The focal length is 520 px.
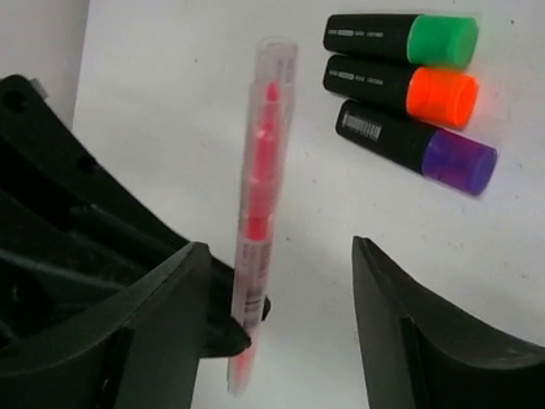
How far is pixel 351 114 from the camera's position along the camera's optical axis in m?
0.309

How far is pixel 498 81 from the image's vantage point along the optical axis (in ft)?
0.819

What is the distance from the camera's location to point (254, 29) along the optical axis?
402mm

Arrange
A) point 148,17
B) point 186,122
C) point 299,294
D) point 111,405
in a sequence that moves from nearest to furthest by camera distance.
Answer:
point 111,405 → point 299,294 → point 186,122 → point 148,17

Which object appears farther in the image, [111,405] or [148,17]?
[148,17]

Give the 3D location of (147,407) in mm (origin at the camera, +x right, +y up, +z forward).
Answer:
(-21, -35, 91)

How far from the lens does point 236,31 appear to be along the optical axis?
0.421 meters

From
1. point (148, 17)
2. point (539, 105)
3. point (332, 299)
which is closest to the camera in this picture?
point (539, 105)

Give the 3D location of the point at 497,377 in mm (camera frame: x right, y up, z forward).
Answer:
(18, -14, 42)

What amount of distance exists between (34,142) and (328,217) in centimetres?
20.4

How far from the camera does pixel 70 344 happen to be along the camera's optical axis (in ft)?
0.257

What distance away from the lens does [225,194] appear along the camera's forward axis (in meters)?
0.430

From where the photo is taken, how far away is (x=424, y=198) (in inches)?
11.13

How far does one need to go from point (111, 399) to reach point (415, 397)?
4.2 cm

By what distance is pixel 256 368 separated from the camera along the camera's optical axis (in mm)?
396

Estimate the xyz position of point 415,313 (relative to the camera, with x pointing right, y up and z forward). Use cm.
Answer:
(2.5, -1.9, 8.9)

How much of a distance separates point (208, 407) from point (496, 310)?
282 millimetres

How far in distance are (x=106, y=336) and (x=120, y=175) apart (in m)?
0.529

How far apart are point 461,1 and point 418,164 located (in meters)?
0.091

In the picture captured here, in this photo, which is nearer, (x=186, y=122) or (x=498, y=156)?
(x=498, y=156)

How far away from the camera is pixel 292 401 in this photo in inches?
14.39

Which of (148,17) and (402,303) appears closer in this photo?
(402,303)

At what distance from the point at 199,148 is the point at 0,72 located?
375mm
